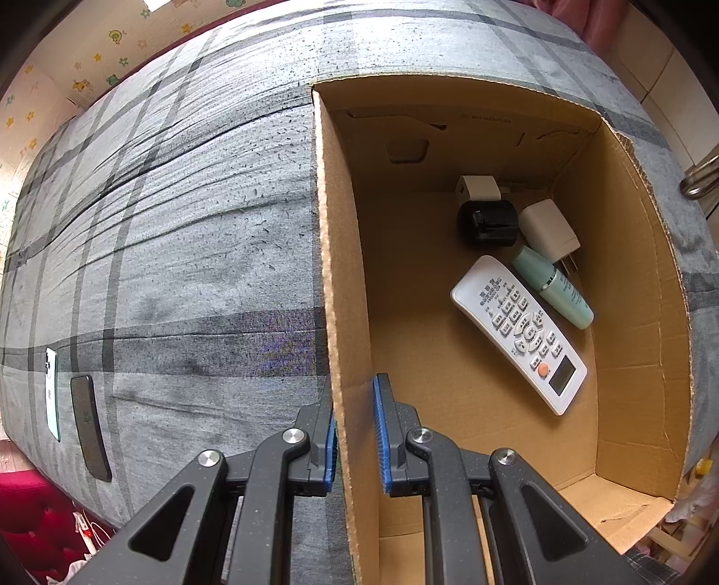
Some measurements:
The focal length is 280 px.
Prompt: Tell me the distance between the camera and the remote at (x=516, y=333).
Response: 7 inches

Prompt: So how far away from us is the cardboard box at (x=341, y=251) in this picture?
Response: 4 inches

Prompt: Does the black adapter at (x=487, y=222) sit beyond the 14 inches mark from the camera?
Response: No

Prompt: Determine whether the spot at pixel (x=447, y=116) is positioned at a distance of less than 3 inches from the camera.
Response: No

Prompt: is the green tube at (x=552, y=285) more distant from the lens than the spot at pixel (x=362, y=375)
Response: Yes

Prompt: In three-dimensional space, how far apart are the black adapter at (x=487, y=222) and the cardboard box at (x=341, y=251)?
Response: 5 inches

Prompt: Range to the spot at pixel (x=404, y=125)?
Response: 6 inches

